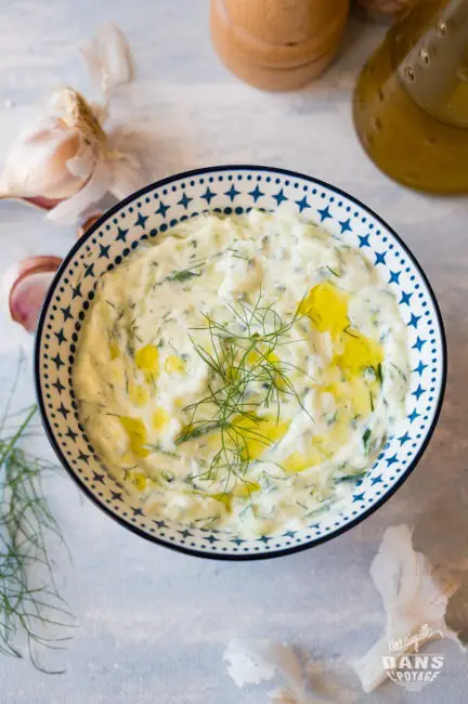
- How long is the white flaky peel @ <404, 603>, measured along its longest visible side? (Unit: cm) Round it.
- Approximately 6 centimeters
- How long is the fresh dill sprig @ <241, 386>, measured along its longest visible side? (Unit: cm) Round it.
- Approximately 7 centimeters
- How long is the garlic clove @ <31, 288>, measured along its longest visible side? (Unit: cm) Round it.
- Approximately 3 centimeters
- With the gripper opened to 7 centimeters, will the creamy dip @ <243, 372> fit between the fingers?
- Nope
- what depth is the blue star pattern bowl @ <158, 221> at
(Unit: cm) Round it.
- Approximately 43 centimeters
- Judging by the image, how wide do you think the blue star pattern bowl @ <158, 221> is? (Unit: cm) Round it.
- Approximately 15 centimeters
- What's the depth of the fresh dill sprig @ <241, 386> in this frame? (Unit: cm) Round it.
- Approximately 42 centimeters
